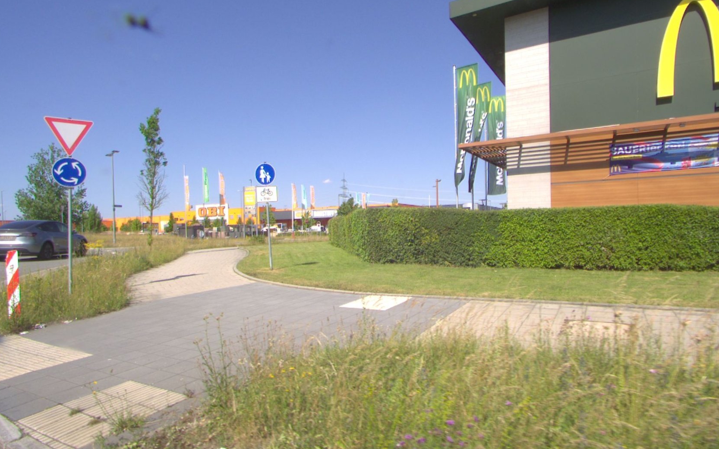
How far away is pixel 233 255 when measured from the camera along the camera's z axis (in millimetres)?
17938

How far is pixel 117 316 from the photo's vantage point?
690cm

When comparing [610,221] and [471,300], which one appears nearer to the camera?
[471,300]

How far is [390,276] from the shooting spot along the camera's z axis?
33.3 ft

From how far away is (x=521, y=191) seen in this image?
52.9 feet

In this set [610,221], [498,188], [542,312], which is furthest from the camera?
[498,188]

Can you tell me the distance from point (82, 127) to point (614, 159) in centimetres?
1561

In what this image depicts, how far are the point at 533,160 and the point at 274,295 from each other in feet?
38.5

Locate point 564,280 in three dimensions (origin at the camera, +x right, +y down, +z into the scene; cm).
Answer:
(423, 111, 862)

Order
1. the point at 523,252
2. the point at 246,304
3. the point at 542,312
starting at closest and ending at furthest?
the point at 542,312 < the point at 246,304 < the point at 523,252

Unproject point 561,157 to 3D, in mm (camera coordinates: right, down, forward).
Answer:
(7395, -2362, 15404)

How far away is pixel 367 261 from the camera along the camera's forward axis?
13.8 meters

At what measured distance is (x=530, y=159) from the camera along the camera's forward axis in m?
16.0

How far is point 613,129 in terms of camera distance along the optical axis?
13.7m

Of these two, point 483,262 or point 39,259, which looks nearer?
point 483,262

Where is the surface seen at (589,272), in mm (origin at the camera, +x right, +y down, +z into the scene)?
(5268, 1053, 9571)

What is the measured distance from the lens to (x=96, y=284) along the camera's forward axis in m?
8.73

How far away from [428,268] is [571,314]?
18.8ft

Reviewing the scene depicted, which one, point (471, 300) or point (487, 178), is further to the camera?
point (487, 178)

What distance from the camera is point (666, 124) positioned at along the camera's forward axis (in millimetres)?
12966

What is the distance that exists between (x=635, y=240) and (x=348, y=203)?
42178 mm

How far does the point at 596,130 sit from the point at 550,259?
6.26 m

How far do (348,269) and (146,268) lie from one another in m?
6.58
